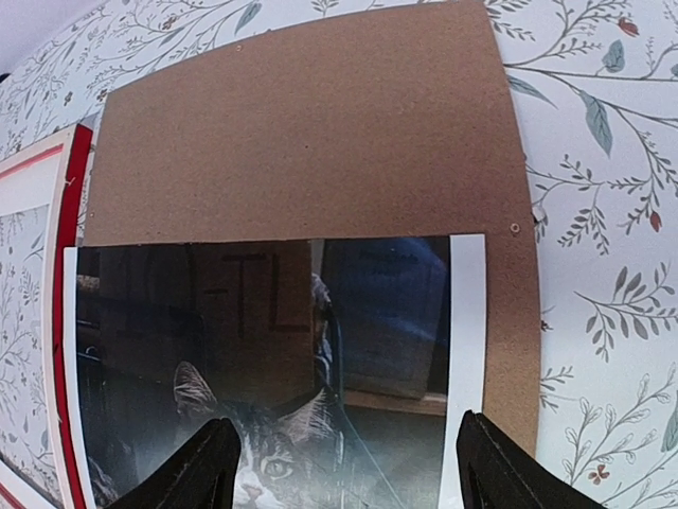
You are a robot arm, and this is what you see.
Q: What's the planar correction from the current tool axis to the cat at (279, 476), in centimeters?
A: Left: 3.5 cm, down: 9.7 cm
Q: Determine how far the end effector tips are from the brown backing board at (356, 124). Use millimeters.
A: 151 mm
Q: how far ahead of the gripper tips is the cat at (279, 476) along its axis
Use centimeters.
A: 4.0 cm
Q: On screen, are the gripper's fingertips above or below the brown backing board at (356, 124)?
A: Below
